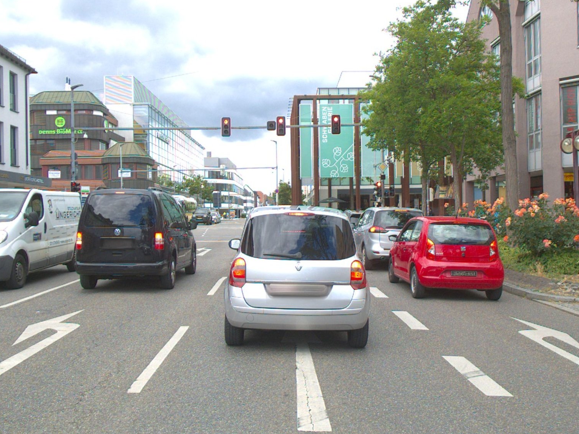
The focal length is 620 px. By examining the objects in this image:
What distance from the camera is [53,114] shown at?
255 feet

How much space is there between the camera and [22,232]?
12.5m

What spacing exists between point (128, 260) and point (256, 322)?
4919 mm

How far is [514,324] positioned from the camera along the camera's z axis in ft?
28.5

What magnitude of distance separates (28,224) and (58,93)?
72.5 m

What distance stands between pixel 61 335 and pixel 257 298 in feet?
8.62

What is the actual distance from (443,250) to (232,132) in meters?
24.8

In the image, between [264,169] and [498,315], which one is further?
[264,169]

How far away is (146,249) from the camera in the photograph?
36.1 feet

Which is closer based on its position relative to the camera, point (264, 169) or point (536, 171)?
point (536, 171)

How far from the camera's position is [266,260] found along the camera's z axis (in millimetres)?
6674

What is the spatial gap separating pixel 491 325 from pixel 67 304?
661cm

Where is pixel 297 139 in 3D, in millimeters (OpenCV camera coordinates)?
(890, -7692, 64662)

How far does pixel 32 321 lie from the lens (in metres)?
8.60

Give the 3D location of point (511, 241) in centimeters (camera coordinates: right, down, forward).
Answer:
(652, 67, 1811)

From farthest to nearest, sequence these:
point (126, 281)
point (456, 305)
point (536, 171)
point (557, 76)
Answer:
point (536, 171)
point (557, 76)
point (126, 281)
point (456, 305)

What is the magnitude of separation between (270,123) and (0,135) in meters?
16.2

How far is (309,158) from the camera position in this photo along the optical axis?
6487 cm

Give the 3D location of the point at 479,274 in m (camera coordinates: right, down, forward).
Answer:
(3.39, 0.97, 11.01)

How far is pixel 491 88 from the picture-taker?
23253 mm

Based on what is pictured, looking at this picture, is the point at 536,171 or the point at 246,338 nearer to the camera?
the point at 246,338

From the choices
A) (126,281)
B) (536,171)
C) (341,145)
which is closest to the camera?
(126,281)

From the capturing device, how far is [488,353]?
6.93 m
